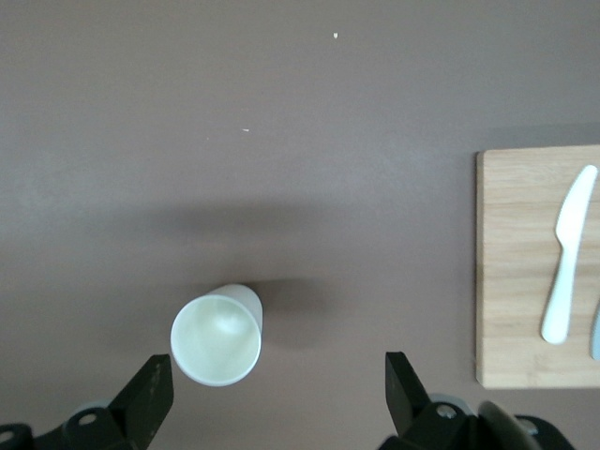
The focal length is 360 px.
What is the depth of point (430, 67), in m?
0.350
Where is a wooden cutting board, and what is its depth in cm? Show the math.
Location: (523, 183)
Edge pixels: (538, 148), (538, 386)
Apparent size = 386 - 148 = 238 px
Real size ≈ 23.7 cm
Distance from the camera = focal length × real size / apparent size = 360 × 23.7 / 238 = 35.8 cm
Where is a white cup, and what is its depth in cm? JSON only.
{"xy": [217, 328], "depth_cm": 37.1}
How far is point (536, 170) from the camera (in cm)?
34.3
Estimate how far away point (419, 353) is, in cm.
37.5
